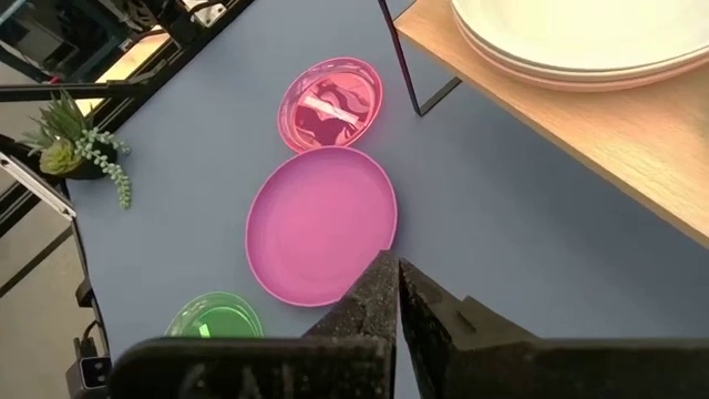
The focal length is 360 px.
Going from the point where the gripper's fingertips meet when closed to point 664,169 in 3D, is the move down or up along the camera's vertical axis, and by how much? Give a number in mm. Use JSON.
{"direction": "up", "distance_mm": 38}

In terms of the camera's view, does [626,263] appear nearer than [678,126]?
No

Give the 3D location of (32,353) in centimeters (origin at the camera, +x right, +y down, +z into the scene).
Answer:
(-157.7, 73.6, 174.4)

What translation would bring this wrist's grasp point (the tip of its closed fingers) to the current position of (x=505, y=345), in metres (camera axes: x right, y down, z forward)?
(0.007, -0.002, -0.067)

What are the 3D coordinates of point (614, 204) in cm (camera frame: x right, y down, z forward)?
(24.6, 0.2, 34.0)

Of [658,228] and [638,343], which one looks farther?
[658,228]

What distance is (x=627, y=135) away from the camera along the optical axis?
222mm

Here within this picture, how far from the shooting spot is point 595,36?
23.5cm

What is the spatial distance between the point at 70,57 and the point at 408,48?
2.882 meters

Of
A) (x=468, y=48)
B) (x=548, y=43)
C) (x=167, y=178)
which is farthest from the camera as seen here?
(x=167, y=178)

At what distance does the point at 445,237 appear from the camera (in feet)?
1.266

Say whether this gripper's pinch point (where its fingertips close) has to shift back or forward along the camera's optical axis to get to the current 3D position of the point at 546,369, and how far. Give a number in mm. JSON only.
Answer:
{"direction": "back", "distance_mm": 73}

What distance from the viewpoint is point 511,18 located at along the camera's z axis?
0.861ft

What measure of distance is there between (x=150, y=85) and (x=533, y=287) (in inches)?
27.89

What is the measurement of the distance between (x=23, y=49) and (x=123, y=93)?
241.2 cm

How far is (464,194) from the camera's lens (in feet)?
1.298

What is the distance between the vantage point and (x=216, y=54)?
2.138 ft

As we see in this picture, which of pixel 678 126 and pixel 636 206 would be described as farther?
pixel 636 206

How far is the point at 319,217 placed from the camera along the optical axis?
44.6cm

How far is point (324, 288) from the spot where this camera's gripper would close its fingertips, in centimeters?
31.0

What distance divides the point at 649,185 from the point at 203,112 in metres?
0.602

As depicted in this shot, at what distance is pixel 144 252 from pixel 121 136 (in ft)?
0.867

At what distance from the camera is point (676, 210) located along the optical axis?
0.200 m

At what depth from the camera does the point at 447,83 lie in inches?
17.83

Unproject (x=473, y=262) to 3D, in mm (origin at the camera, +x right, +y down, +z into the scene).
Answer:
(120, 61, 367)

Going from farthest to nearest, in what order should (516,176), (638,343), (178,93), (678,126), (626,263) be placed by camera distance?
(178,93), (516,176), (626,263), (678,126), (638,343)

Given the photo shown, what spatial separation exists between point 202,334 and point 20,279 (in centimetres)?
229.3
